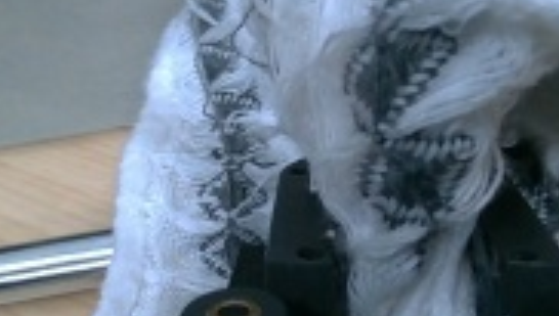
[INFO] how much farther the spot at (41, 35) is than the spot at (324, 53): 7.6 centimeters
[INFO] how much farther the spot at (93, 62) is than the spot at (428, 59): 7.6 centimeters
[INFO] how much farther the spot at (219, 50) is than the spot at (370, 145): 2.7 centimeters
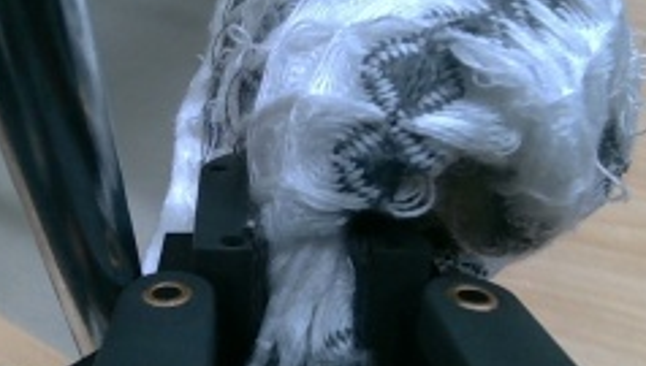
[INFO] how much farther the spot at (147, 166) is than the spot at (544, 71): 16.4 centimeters
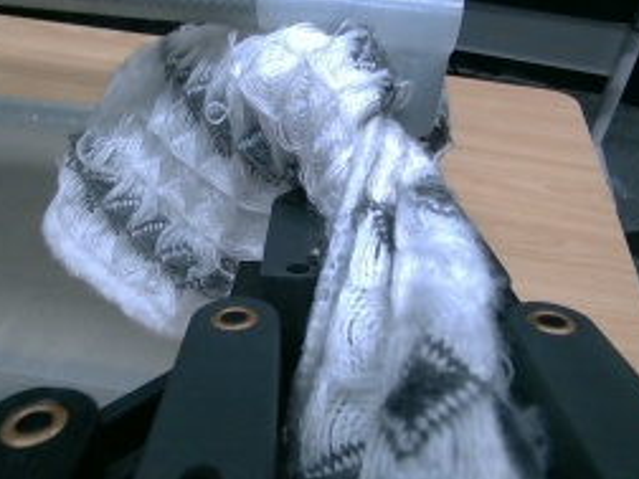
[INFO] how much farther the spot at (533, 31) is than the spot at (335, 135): 144.7 centimeters
